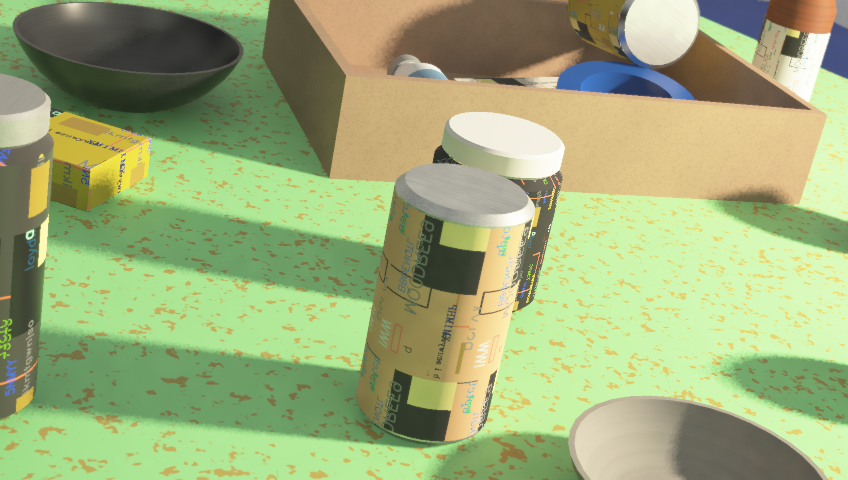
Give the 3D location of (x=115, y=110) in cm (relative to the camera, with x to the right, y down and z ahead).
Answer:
(-22.2, -9.3, 96.9)

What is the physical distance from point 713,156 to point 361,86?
0.283m

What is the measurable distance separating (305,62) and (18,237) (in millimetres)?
472

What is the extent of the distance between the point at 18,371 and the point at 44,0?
67.3cm

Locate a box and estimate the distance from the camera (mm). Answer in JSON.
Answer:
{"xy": [93, 160], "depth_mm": 812}

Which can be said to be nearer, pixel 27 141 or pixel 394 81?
pixel 27 141

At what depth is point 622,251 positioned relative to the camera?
90.4cm

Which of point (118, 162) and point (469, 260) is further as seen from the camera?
point (118, 162)

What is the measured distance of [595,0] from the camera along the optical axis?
113.1cm

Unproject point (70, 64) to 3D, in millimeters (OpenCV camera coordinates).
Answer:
(-240, -119, 916)

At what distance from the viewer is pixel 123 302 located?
2.354 ft

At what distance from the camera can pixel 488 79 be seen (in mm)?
1161

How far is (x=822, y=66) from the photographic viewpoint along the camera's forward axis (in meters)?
4.593

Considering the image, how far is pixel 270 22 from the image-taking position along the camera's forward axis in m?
1.124

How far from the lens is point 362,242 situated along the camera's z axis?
842 mm

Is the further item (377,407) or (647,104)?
(647,104)

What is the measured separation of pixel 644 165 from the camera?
996 mm

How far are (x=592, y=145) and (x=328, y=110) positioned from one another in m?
0.194
